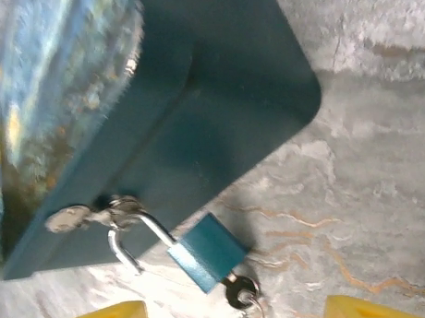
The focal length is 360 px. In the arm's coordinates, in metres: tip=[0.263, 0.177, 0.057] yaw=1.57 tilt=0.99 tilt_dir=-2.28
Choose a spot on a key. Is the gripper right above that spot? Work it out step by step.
Key: pixel (239, 290)
Going straight down, the gripper lands at: (334, 292)
Gap right in the image: about -0.042 m
Gap up in the image: about -0.004 m
Image right, in the arm's axes = (cos(yaw), sin(yaw)) = (cos(1.57), sin(1.57)) = (0.001, 1.000)
Image up, in the arm's axes = (-sin(yaw), cos(yaw)) = (-1.000, 0.001)
Move = gap right * image right + gap up * image up = -0.042 * (0.001, 1.000) + (-0.004) * (-1.000, 0.001) = (0.004, -0.042) m
New position = tip + move = (0.263, 0.177) + (0.004, -0.042) = (0.267, 0.135) m
Length of the move = sqrt(0.004^2 + (-0.042)^2) = 0.042 m
Lined up (within 0.02 m)? 0.042 >= 0.02, so no
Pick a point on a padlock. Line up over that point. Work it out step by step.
Padlock: pixel (205, 251)
Going straight down, the gripper lands at: (334, 292)
Gap right in the image: about -0.044 m
Gap up in the image: about 0.013 m
Image right, in the arm's axes = (cos(yaw), sin(yaw)) = (cos(1.57), sin(1.57)) = (0.001, 1.000)
Image up, in the arm's axes = (-sin(yaw), cos(yaw)) = (-1.000, 0.001)
Move = gap right * image right + gap up * image up = -0.044 * (0.001, 1.000) + 0.013 * (-1.000, 0.001) = (-0.013, -0.044) m
New position = tip + move = (0.263, 0.177) + (-0.013, -0.044) = (0.250, 0.133) m
Length of the move = sqrt((-0.013)^2 + (-0.044)^2) = 0.046 m
Lined up before moving (within 0.02 m)? 0.046 >= 0.02, so no
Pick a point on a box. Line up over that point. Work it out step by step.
Box: pixel (213, 68)
Going straight down, the gripper lands at: (334, 292)
Gap right in the image: about 0.003 m
Gap up in the image: about 0.064 m
Image right, in the arm's axes = (cos(yaw), sin(yaw)) = (cos(1.57), sin(1.57)) = (0.001, 1.000)
Image up, in the arm's axes = (-sin(yaw), cos(yaw)) = (-1.000, 0.001)
Move = gap right * image right + gap up * image up = 0.003 * (0.001, 1.000) + 0.064 * (-1.000, 0.001) = (-0.064, 0.003) m
New position = tip + move = (0.263, 0.177) + (-0.064, 0.003) = (0.199, 0.180) m
Length of the move = sqrt((-0.064)^2 + 0.003^2) = 0.064 m
Lined up before moving (within 0.02 m)? 0.064 >= 0.02, so no
